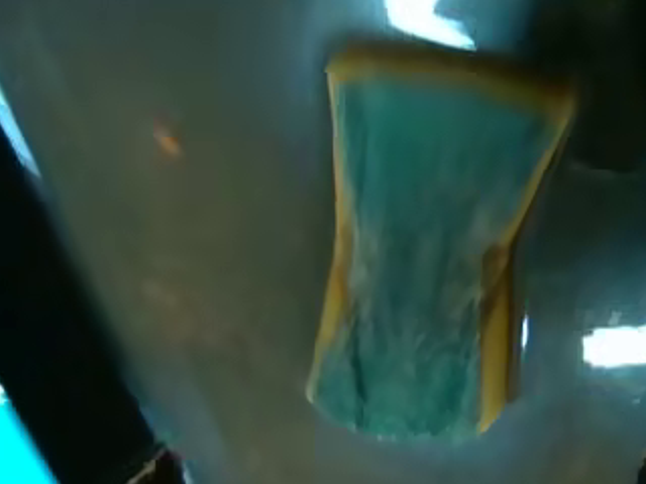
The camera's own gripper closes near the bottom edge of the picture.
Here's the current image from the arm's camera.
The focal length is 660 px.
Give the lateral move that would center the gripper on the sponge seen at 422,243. 0.4 cm to the right, more or less.
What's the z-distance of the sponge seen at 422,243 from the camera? Its depth is about 15.3 cm.
